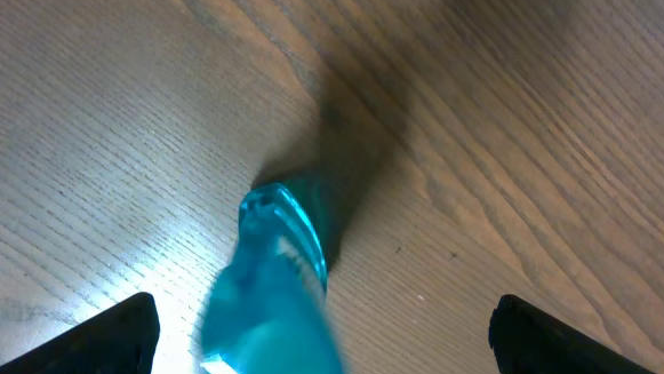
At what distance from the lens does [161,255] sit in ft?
0.720

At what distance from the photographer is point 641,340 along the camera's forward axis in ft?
0.917

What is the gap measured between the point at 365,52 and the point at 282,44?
0.046 meters

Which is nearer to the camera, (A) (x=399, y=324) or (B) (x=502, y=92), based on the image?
(B) (x=502, y=92)

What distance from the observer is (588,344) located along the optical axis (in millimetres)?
68

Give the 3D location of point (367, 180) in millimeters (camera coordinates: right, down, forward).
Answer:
(21, -4, 225)

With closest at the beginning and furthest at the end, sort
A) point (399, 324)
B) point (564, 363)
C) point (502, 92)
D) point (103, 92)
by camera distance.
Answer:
point (564, 363), point (103, 92), point (502, 92), point (399, 324)

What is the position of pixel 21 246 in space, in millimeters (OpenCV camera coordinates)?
(-179, 34, 207)

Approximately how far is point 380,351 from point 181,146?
0.186 meters

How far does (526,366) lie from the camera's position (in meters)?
0.082

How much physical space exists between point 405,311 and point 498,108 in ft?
0.469

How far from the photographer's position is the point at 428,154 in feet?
0.743

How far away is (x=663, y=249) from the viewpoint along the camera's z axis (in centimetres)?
26.4

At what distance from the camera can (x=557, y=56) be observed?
0.223 m

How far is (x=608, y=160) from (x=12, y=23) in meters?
0.353

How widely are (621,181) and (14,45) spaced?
0.366m

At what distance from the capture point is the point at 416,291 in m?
0.247

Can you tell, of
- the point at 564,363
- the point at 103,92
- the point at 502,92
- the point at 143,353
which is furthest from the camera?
the point at 502,92

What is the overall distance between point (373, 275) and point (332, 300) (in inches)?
1.23

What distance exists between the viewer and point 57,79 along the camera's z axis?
0.624 feet

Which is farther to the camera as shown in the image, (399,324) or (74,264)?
(399,324)

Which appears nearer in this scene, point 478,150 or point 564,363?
point 564,363

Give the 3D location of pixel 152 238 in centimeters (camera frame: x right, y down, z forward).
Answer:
(-10.6, 3.0, 21.6)
